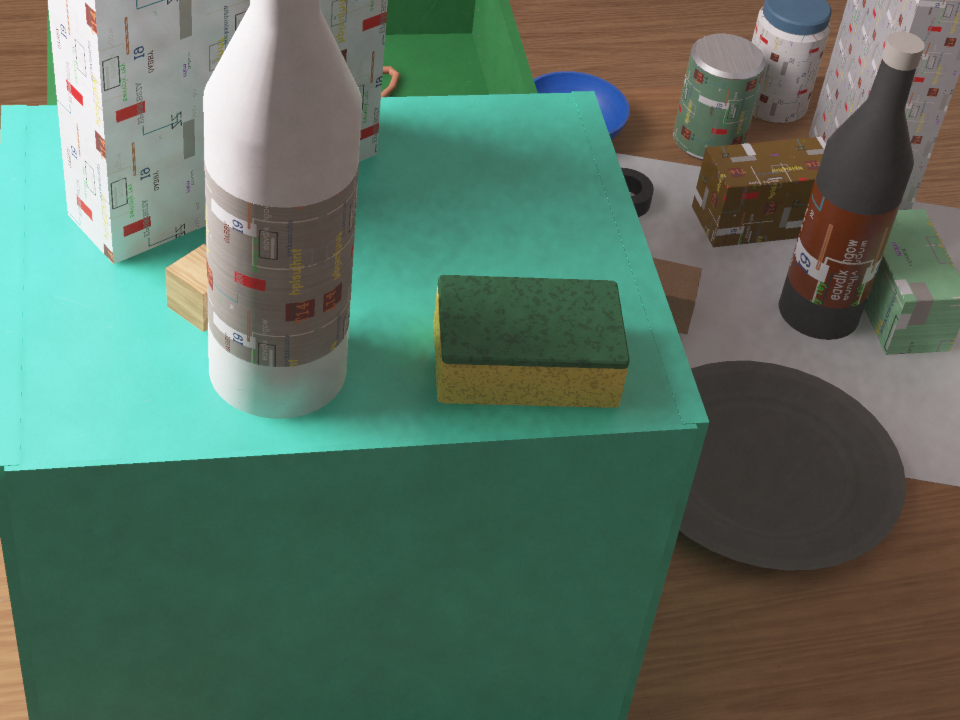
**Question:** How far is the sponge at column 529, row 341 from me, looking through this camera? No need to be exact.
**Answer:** 1.0m.

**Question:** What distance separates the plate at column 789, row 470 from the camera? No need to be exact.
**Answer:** 1.5m.

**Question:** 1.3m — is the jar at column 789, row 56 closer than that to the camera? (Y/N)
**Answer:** N.

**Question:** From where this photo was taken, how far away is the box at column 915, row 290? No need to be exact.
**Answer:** 1.5m.

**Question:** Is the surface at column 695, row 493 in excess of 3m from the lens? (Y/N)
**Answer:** N.

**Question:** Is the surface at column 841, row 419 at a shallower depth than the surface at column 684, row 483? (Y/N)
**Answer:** N.

